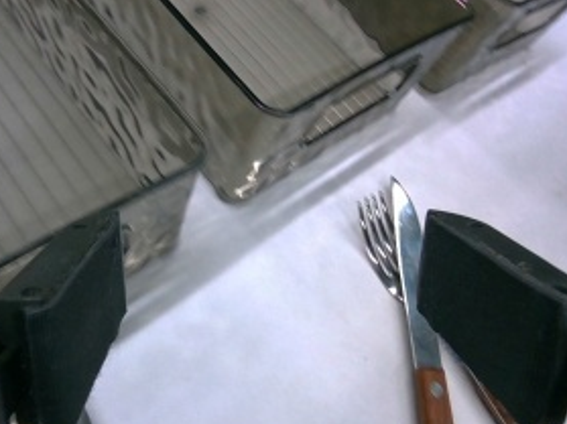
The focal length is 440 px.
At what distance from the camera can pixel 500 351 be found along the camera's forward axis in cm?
8.1

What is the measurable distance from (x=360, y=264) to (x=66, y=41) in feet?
0.604

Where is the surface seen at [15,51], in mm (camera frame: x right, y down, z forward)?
(-150, -90, 231)

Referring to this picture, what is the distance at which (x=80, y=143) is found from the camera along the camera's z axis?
0.714ft

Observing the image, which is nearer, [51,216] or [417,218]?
[51,216]

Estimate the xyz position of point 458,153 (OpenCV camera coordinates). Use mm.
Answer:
(115, -39, 305)

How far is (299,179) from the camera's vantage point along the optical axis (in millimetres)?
254

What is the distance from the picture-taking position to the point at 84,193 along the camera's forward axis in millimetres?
206

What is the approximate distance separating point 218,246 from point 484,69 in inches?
10.48

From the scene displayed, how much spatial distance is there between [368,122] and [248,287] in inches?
5.31

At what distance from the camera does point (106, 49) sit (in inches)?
6.66

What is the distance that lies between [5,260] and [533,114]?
1.202ft

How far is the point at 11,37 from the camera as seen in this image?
0.234m

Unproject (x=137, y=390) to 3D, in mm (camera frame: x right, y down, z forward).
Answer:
(-61, 74, 178)

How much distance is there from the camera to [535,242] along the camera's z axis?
28.8 centimetres

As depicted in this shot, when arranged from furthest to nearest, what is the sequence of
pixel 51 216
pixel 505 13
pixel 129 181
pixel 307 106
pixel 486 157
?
pixel 486 157 → pixel 505 13 → pixel 129 181 → pixel 51 216 → pixel 307 106

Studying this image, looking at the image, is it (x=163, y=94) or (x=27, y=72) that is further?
(x=27, y=72)

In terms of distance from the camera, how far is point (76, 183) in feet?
0.679

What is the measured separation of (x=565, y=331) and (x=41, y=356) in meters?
0.078

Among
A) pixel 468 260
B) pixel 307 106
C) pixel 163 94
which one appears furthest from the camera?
pixel 307 106

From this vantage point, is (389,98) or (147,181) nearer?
(147,181)

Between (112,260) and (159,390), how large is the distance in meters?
0.114

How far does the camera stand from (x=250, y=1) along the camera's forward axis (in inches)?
12.25
